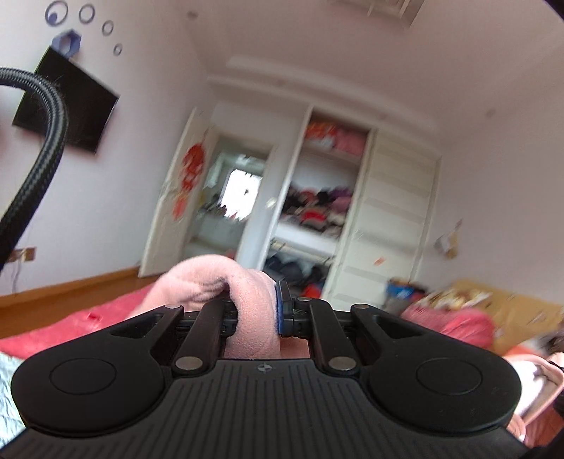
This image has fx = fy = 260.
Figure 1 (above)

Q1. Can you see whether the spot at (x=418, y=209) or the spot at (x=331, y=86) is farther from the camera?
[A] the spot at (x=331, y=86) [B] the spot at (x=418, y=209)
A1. B

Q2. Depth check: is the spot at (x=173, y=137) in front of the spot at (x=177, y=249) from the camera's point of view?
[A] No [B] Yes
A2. B

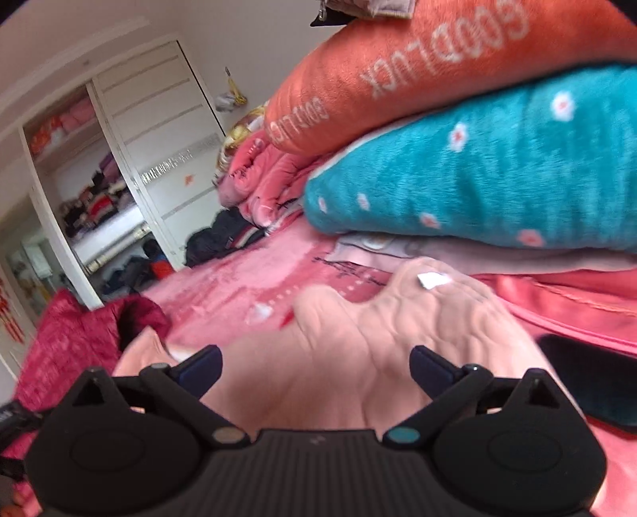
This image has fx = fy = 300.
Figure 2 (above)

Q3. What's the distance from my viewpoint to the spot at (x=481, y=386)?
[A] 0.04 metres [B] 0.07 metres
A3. B

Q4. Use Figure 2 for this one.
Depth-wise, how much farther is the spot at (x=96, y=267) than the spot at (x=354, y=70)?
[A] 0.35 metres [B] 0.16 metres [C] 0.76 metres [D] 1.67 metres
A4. D

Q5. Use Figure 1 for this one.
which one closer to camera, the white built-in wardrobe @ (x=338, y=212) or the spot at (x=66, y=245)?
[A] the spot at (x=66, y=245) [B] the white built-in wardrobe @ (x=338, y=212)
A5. A

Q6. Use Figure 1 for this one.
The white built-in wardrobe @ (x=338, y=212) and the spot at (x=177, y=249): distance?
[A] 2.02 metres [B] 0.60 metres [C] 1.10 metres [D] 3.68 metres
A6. A

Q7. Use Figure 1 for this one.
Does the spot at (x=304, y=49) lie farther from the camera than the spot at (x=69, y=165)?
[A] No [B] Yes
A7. B

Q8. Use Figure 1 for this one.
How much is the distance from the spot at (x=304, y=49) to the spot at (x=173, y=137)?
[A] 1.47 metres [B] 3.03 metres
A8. A

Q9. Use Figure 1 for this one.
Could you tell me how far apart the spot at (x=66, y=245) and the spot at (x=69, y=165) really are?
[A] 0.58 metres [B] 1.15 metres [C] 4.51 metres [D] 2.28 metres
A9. A

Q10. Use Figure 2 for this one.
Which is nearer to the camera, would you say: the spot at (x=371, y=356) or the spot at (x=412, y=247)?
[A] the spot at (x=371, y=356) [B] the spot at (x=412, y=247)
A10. A

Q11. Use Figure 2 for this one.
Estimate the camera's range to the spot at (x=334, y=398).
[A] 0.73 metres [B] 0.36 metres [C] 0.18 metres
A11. C

